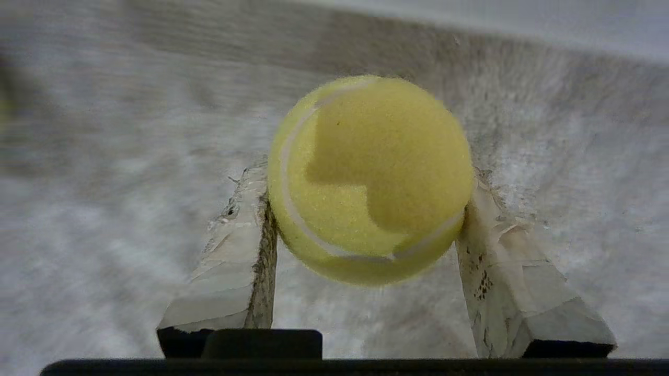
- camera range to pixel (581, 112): 6.2 inches.
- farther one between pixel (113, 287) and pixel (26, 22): Pixel (113, 287).
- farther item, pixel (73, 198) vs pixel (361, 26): Pixel (73, 198).
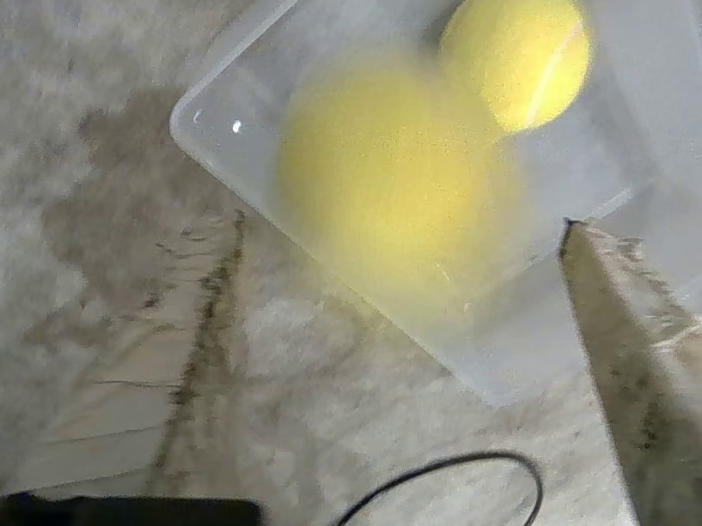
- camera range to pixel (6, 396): 14.2 inches.
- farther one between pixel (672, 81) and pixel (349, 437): Pixel (349, 437).
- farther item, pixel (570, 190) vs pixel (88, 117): Pixel (570, 190).
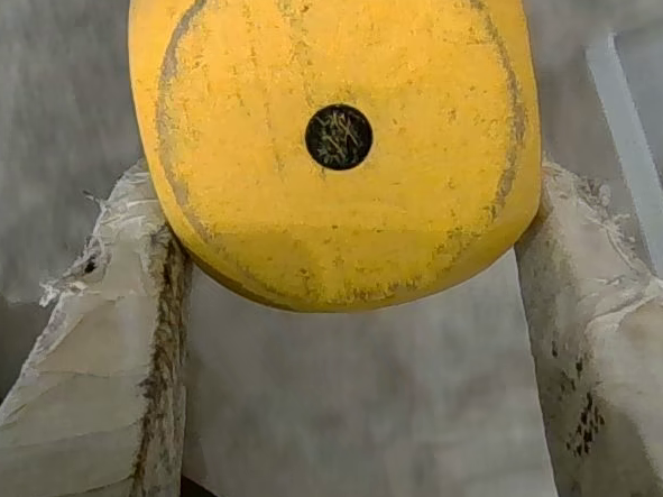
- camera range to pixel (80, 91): 19.7 inches.
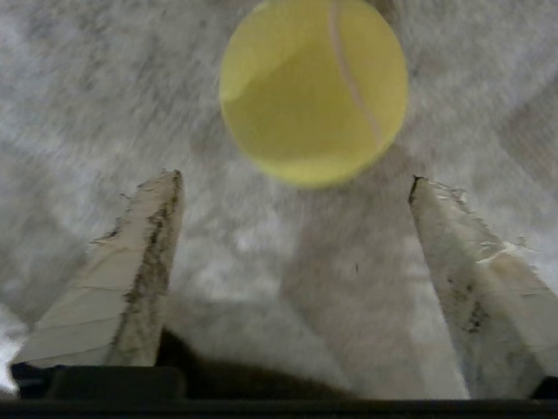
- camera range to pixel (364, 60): 4.5 inches.
